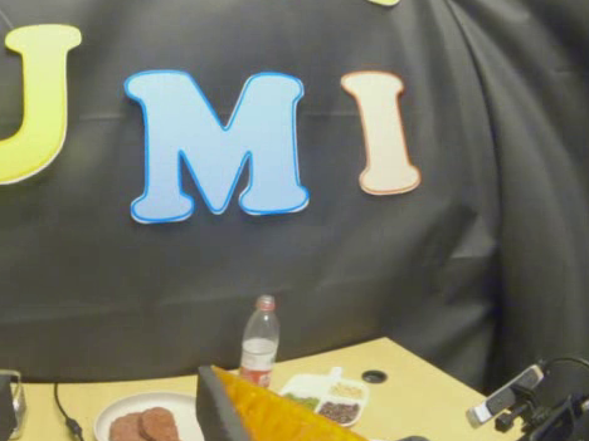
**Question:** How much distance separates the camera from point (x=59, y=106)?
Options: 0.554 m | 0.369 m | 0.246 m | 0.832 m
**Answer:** 0.554 m

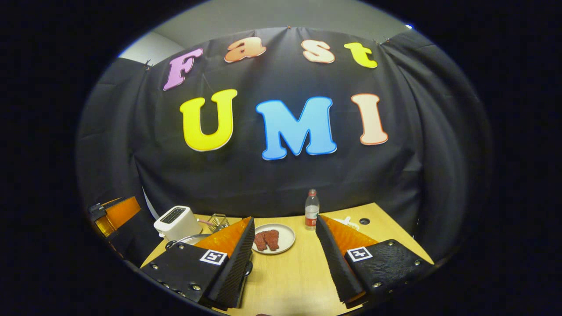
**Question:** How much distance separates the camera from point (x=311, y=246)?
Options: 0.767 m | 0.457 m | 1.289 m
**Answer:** 0.457 m

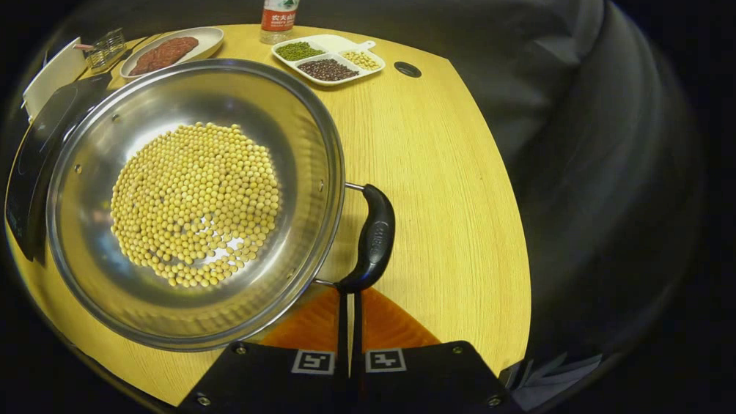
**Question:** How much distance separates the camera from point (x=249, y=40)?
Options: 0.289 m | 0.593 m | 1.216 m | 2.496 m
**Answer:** 0.289 m

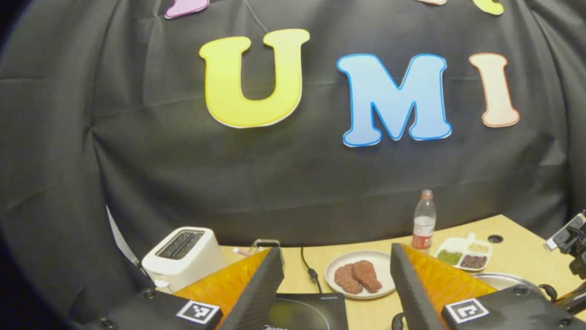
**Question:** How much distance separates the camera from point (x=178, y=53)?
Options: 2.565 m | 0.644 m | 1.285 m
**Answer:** 0.644 m

